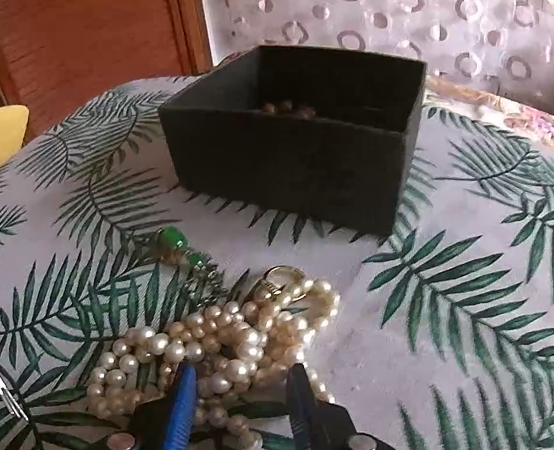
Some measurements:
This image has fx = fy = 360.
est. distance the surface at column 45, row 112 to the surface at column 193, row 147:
86 cm
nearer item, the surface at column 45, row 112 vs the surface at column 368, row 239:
the surface at column 368, row 239
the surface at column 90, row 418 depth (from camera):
11 cm
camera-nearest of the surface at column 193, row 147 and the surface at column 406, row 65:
the surface at column 193, row 147
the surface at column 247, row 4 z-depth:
189 cm
